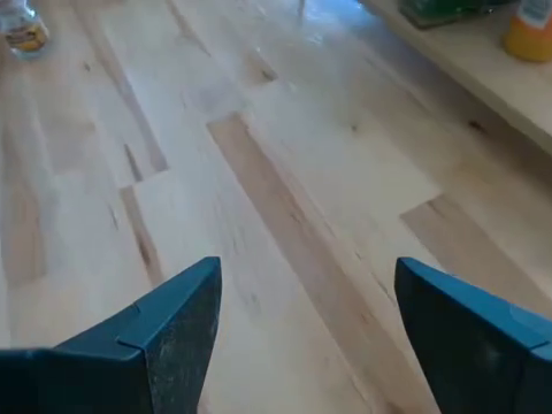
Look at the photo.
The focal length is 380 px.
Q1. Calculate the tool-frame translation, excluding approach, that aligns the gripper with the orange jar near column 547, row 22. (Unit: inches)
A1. Right: 7.2 inches / up: 3.5 inches.

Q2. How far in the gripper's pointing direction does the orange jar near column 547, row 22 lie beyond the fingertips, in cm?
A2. ~20.0 centimeters.

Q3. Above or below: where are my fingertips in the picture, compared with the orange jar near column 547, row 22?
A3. Below.

